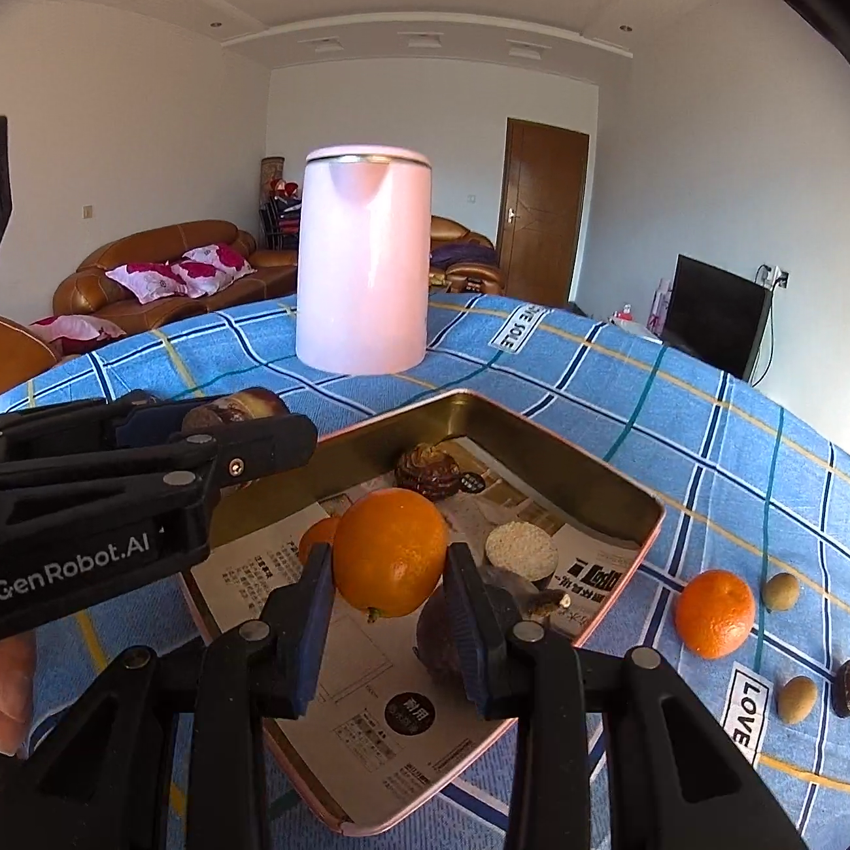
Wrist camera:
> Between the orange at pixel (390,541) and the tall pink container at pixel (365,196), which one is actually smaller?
orange
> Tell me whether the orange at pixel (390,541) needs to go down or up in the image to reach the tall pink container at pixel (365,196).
up
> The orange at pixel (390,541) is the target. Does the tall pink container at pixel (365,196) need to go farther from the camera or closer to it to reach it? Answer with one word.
closer
